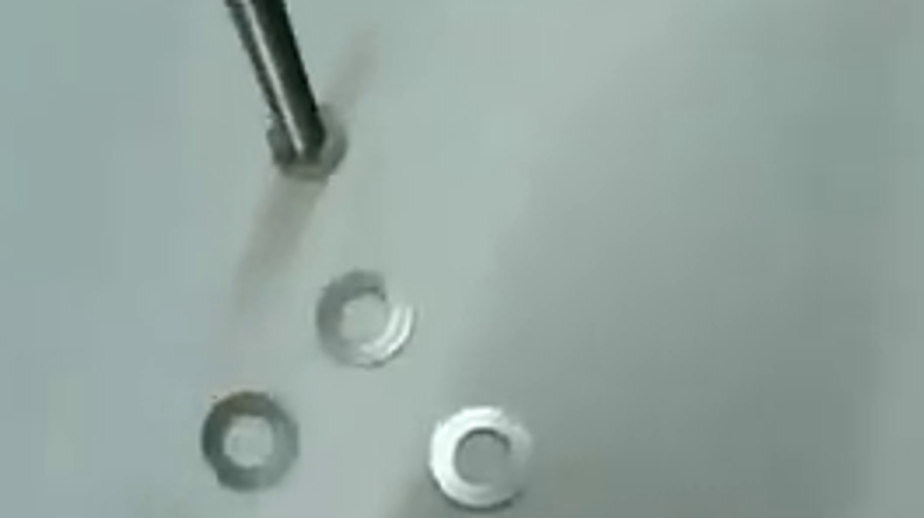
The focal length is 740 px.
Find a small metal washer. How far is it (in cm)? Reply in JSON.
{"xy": [481, 421], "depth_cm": 14.2}
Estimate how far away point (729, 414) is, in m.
0.14
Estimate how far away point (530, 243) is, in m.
0.15
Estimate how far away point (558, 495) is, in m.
0.14
